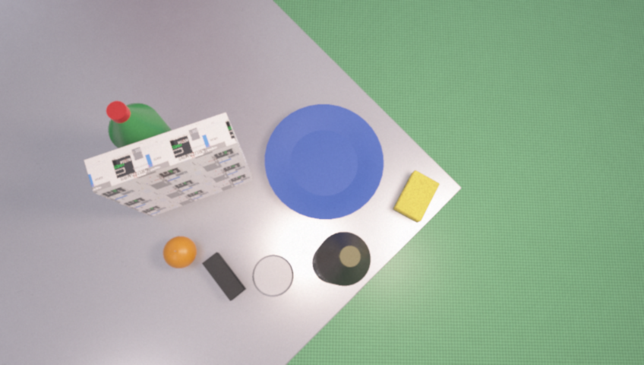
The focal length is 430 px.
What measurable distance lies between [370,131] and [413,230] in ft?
0.782

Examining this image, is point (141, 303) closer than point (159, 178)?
No

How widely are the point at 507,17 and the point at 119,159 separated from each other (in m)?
1.817

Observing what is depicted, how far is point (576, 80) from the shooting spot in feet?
6.141

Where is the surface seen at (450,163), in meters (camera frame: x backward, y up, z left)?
(-1.759, 0.078, -0.521)

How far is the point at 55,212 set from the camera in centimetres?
92.1

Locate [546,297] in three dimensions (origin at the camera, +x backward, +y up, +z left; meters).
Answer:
(-1.668, -0.441, -0.861)

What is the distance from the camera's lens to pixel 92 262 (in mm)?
904

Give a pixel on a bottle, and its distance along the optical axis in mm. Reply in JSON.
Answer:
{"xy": [342, 259], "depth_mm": 629}

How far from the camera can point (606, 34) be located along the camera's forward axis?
1.929 meters

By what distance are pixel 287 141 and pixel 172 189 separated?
284 mm

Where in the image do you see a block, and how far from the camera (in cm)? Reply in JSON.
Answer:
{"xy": [224, 276], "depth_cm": 88.4}

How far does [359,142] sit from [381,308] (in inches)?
33.83

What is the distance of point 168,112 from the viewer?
98.2 centimetres

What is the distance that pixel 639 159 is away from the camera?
5.947 ft

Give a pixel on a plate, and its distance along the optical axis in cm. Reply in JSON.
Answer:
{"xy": [323, 162], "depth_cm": 97.5}

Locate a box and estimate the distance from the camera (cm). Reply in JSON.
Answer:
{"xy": [172, 167], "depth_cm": 68.8}

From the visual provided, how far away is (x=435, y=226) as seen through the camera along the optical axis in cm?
170.1

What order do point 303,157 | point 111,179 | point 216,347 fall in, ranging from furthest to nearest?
point 303,157 > point 216,347 > point 111,179

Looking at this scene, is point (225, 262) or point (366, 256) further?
point (225, 262)

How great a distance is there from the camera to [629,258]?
1.720 meters
